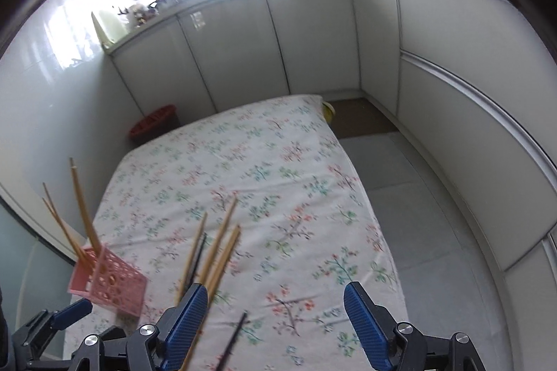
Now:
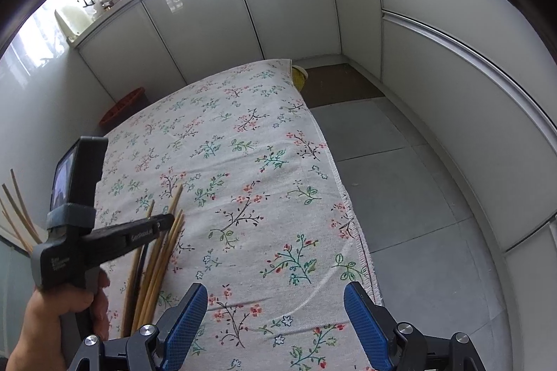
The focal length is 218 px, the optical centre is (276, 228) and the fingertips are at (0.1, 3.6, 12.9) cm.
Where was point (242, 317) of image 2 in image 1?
[298, 310]
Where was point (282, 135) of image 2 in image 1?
[324, 167]
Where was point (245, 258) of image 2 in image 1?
[300, 264]
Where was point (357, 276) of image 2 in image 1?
[387, 279]
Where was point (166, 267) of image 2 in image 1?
[223, 270]
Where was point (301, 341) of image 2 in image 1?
[347, 328]
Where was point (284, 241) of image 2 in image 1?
[331, 252]
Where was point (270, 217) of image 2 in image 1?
[319, 233]
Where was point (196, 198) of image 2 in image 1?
[250, 214]
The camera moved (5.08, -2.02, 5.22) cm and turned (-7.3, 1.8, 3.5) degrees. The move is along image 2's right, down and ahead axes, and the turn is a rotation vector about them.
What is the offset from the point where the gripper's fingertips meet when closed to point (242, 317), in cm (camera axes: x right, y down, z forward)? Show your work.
In image 1: (298, 310)
Lens distortion: too large to triangulate
Estimated depth ≈ 17.9 cm
Right of the camera ≈ -3.0 cm
Down from the camera ≈ 7.9 cm
Offset = (right, down, depth) - fingertips = (-3.0, 7.9, 17.9) - (0.1, 3.6, 12.9) = (-3.1, 4.3, 5.0) cm
If I closed now, would that point be between the fingertips? no
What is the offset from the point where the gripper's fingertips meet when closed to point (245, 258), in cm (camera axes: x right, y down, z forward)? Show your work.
In image 1: (300, 264)
Lens distortion: small
Corrected for the turn = (300, 264) rotated by (7.3, -1.8, -3.5) degrees = (294, 235)
Shift in x = 294 - 245 = 49 px
Pixels from centre = 294 - 276 = 18 px
Depth = (focal length · move right - pixels from centre · move ahead) / shift = (218 · 5.08 - 18 · 5.22) / 49 = (1107.44 - 93.96) / 49 = 1013.48 / 49 = 20.7 cm
Right of the camera = (x - centre x) · depth / focal length = (245 - 276) · 20.7 / 218 = -2.9 cm
Down from the camera = (y - centre y) · depth / focal length = (258 - 228) · 20.7 / 218 = 2.8 cm
Offset = (right, down, depth) - fingertips = (-2.9, 2.8, 20.7) - (0.1, 3.6, 12.9) = (-3.0, -0.8, 7.8) cm
If I closed now, would that point be between the fingertips? no
